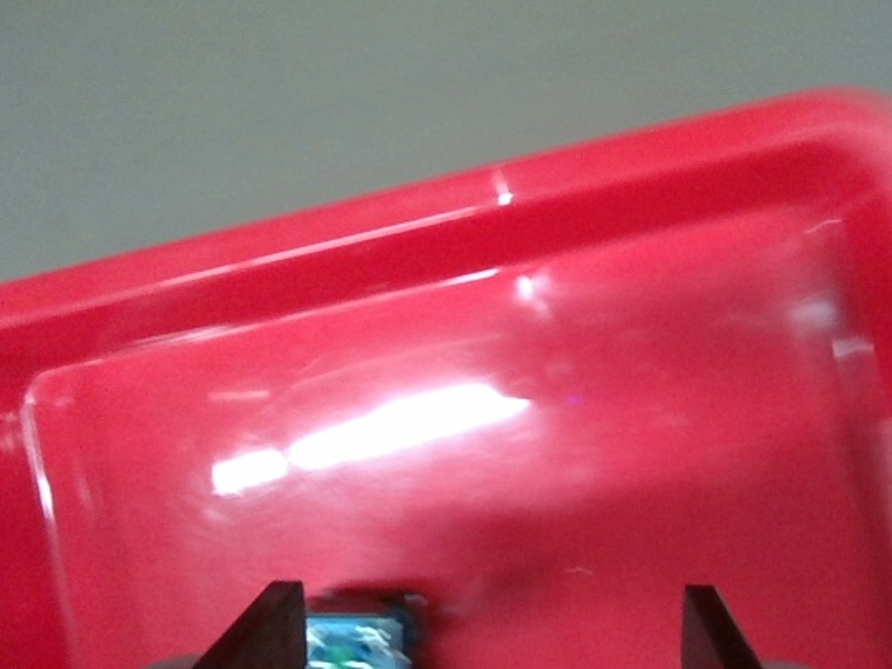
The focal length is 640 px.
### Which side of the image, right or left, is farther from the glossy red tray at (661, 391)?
Left

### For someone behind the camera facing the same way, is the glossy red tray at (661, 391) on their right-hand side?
Yes

